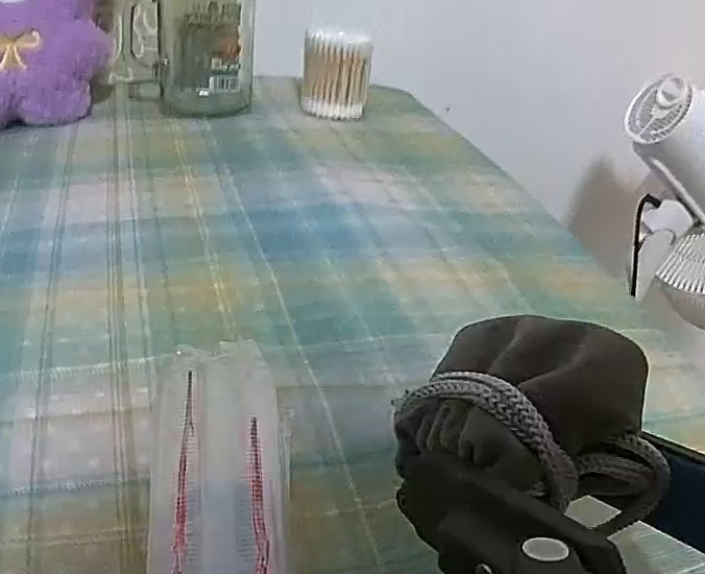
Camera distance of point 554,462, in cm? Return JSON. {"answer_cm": 11.7}
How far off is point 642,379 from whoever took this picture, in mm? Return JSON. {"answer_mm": 131}
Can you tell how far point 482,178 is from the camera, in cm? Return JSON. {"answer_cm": 45.6}
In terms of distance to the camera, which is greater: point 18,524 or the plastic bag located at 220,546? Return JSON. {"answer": "point 18,524"}
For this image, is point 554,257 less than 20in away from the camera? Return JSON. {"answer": true}
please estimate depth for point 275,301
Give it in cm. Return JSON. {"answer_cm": 28.2}
